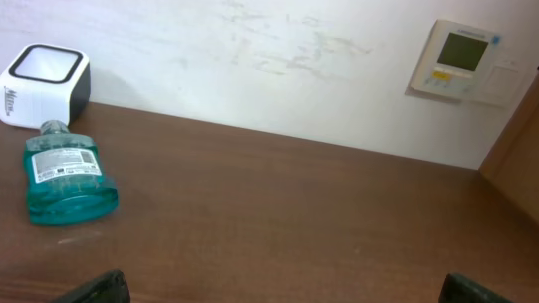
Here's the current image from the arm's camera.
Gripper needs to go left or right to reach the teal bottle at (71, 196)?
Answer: Left
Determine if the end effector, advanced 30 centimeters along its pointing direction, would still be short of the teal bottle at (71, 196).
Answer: No
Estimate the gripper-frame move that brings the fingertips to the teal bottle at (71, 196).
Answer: 20.4 centimeters to the left, 8.1 centimeters down and 19.6 centimeters forward
